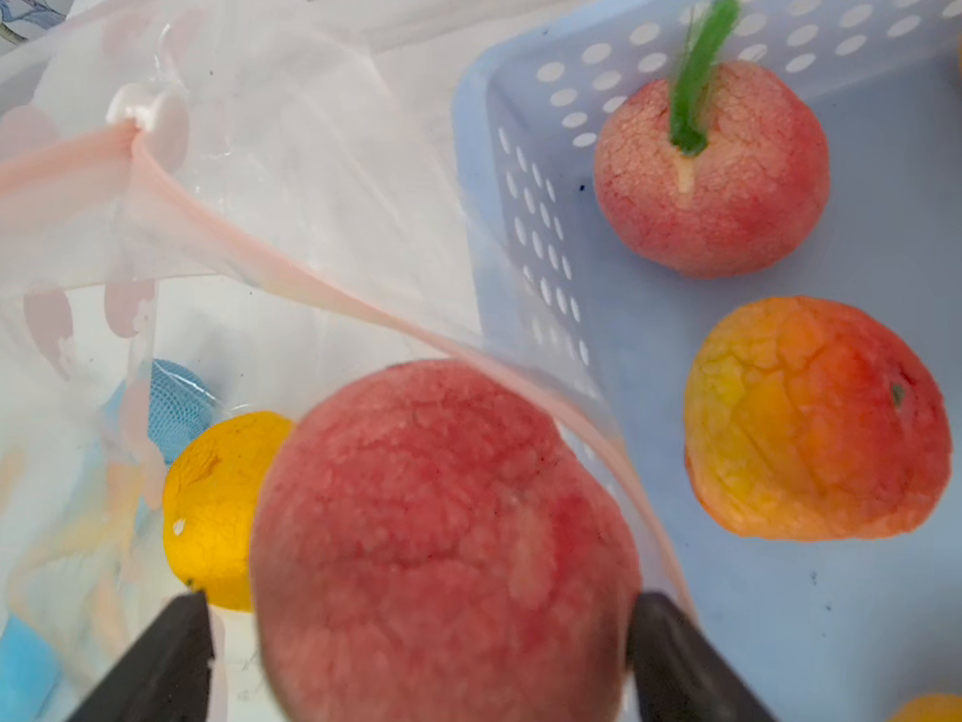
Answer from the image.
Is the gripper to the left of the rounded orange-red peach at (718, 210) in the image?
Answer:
yes
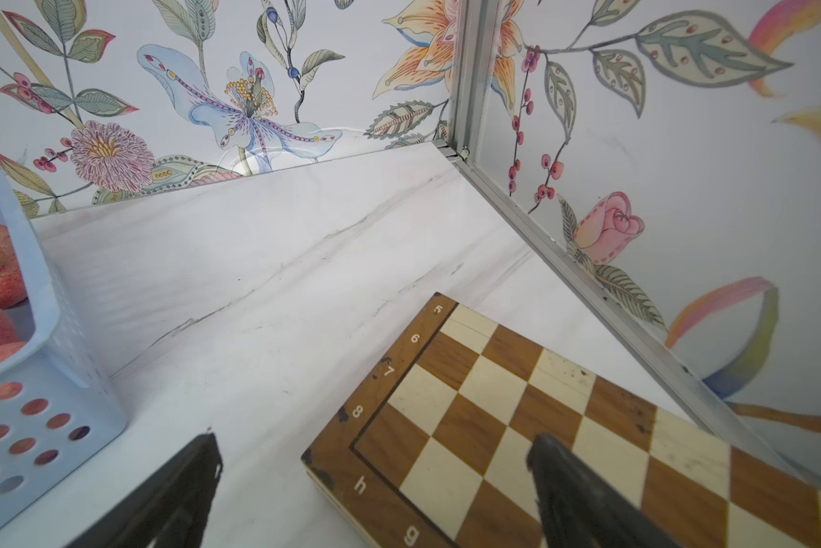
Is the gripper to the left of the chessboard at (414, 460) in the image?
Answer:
yes
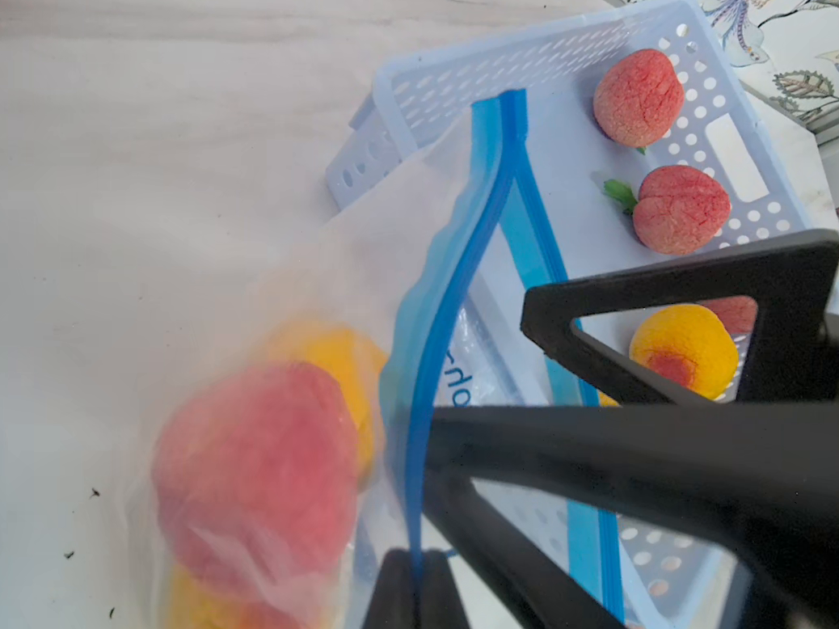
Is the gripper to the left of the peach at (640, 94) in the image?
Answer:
yes
